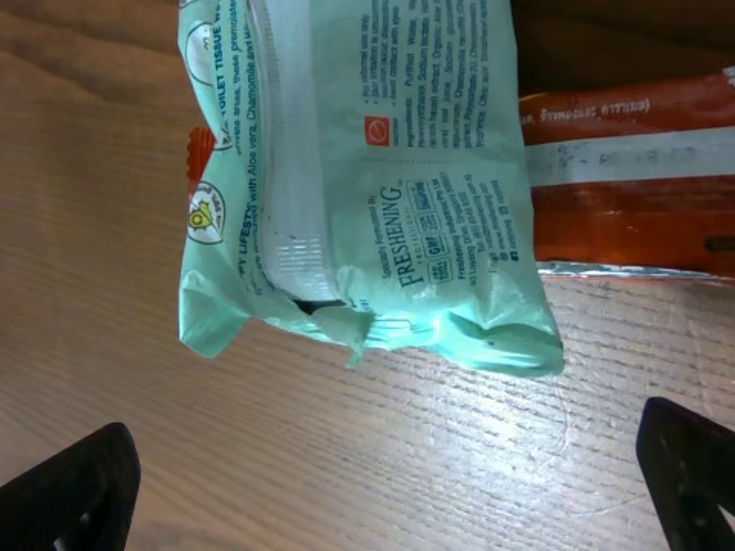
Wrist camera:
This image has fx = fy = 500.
Which side of the orange snack packet located at (700, 173) needs a block so the pale green packet located at (359, 245) can't slide sideways into it, right or left, from the camera's view?
Answer:
left
Supposing the image were spun a quarter turn twice, would the pale green packet located at (359, 245) lie to the right or left of the orange snack packet located at (700, 173)?
Answer:
right
